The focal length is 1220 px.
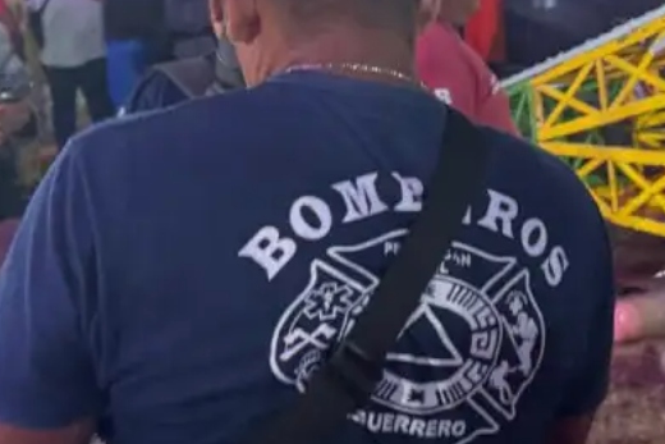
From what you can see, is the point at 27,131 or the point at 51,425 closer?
the point at 51,425

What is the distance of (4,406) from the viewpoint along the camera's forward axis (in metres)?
1.32

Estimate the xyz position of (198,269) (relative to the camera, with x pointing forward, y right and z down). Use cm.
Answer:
(126, -13, 5)

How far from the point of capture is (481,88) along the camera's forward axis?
336 cm

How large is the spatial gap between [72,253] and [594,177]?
6271 millimetres

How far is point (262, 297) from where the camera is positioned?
1.27 metres

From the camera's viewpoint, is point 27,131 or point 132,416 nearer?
point 132,416

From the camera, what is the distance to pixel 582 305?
1.51 meters

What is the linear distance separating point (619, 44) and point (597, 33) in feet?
13.4

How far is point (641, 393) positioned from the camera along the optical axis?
523 centimetres

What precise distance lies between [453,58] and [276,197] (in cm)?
209

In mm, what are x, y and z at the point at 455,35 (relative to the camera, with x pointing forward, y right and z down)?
(3405, 345, -526)

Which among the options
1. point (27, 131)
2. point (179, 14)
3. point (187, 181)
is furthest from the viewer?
point (179, 14)

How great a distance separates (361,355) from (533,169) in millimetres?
330

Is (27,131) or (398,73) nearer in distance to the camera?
(398,73)

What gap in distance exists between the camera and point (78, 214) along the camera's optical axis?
1254 millimetres

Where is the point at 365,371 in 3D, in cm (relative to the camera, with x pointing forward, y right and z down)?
(127, 3, 15)

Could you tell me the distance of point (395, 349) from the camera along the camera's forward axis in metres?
1.32

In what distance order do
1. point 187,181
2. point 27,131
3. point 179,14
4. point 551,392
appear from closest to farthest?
point 187,181, point 551,392, point 27,131, point 179,14

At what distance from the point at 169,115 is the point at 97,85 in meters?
8.11

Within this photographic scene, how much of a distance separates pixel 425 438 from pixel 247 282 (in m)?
0.28

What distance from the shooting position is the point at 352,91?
131 cm

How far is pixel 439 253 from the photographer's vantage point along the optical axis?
129 centimetres
